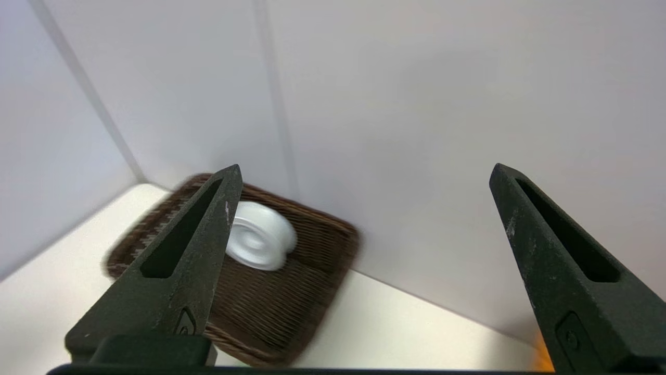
depth from camera for pixel (x=41, y=303)
Answer:
roughly 49.9 cm
Is pixel (x=473, y=183) located more distant from the camera compared to pixel (x=350, y=241)?
Answer:
nope
What is the Euclidean distance between pixel (x=41, y=303) and pixel (x=457, y=108)?
Answer:
roughly 63.0 cm
Relative to the camera, is pixel (x=43, y=354) farther off than pixel (x=457, y=108)?
Answer:
yep
How much distance lies between pixel (x=396, y=333) and pixel (x=473, y=183), point to point?
Answer:
roughly 23.9 cm
Give me the direct distance from pixel (x=614, y=28) to pixel (x=43, y=354).
Answer:
roughly 68.0 cm
How far away does pixel (x=614, y=28) sit from the point where this was shot?
Answer:
roughly 20.1 cm
